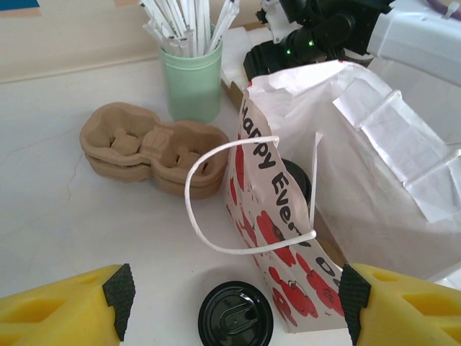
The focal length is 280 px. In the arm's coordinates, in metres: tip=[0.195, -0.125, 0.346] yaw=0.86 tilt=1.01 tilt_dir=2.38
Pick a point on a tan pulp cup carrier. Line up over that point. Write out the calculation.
Tan pulp cup carrier: at (128, 145)
Spot straight below the gripper: (217, 330)
Offset right in the image ≈ -0.146 m
Offset up in the image ≈ 0.253 m
Image right, in the arm's axes = (cos(yaw), sin(yaw)) = (cos(0.86), sin(0.86)) = (0.652, 0.758)
Image up, in the arm's axes = (-sin(yaw), cos(yaw)) = (-0.758, 0.652)
Move = offset right × image right + offset up × image up = -0.146 × (0.652, 0.758) + 0.253 × (-0.758, 0.652) = (-0.287, 0.054) m
Goal = tip + move = (0.195, -0.125) + (-0.287, 0.054) = (-0.092, -0.071) m
Length of the move = √((-0.287)² + 0.054²) = 0.292 m
Lined up to begin with (within 0.02 m)? 0.292 ≥ 0.02, so no
